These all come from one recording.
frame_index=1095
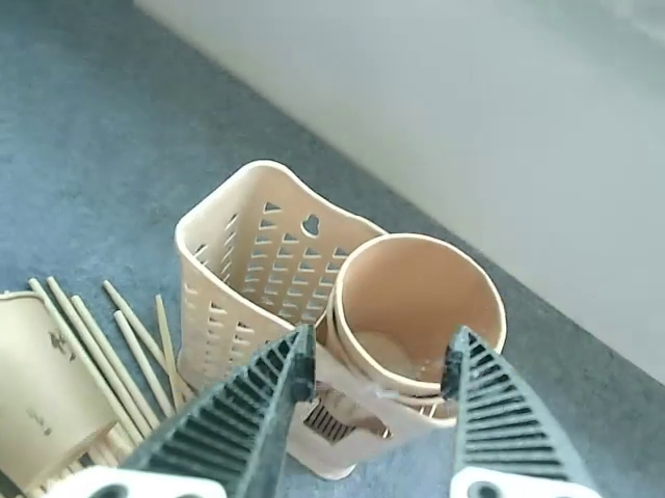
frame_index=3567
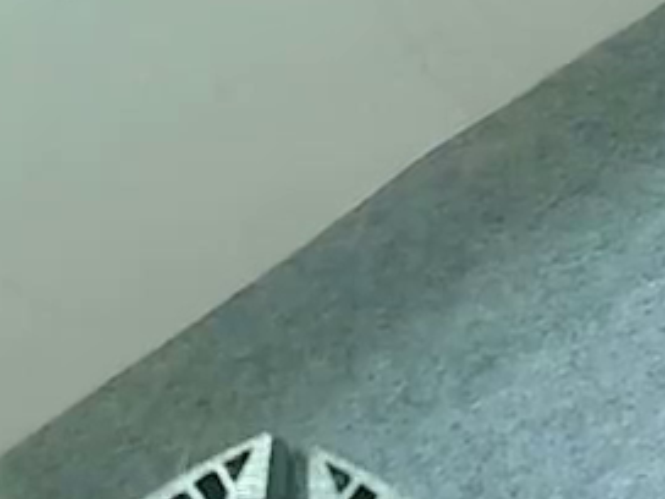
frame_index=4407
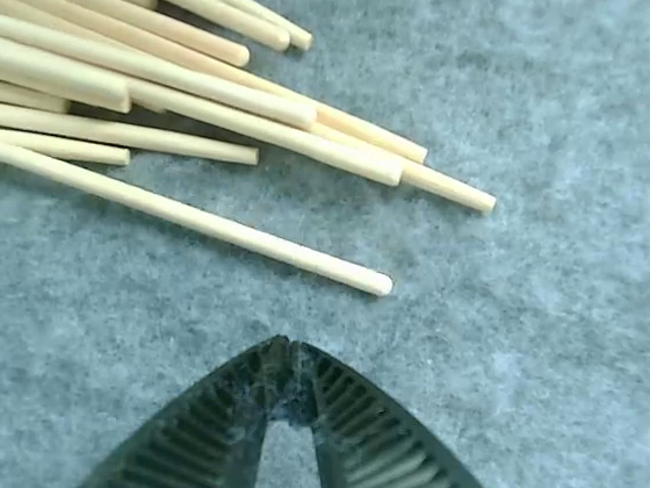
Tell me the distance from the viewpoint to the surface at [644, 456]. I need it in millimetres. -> 131 mm
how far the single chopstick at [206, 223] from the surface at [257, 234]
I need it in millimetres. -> 14 mm
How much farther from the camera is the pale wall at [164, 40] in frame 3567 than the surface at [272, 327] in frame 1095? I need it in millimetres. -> 271 mm
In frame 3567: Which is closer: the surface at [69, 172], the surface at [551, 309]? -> the surface at [551, 309]
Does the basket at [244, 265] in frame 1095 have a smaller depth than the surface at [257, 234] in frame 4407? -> nope
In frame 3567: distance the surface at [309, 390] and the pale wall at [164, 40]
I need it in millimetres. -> 161 mm
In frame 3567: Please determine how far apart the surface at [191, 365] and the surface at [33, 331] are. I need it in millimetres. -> 73 mm
